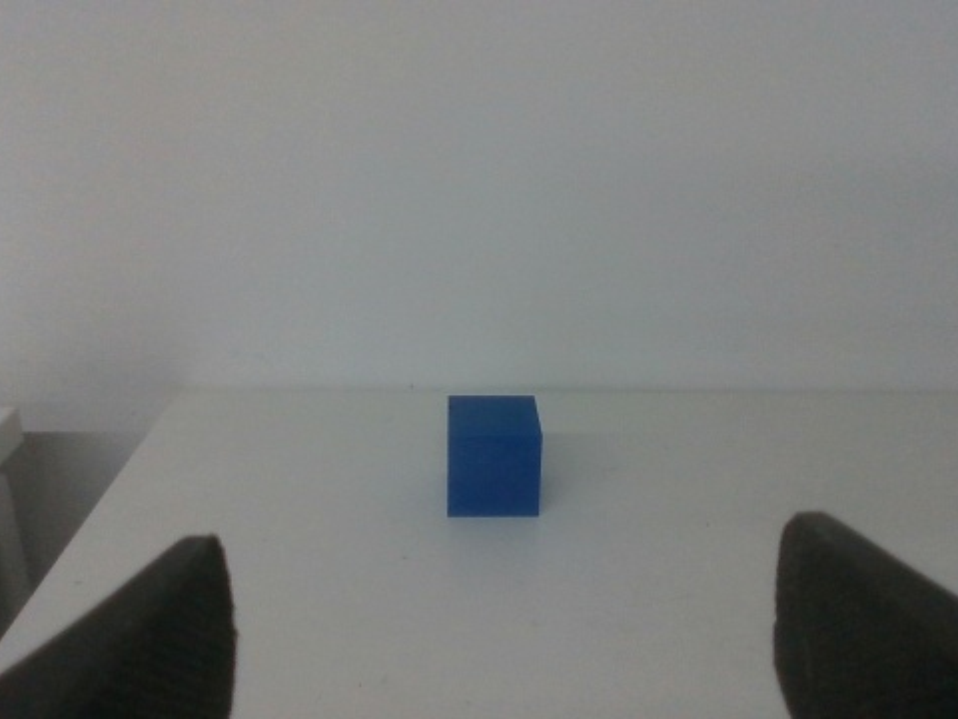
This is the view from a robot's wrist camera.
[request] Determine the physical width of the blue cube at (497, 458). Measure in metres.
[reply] 0.049 m
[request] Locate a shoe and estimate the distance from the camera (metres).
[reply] I don't see the shoe anywhere in the frame.
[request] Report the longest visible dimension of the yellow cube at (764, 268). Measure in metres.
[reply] I don't see any yellow cube in this image.
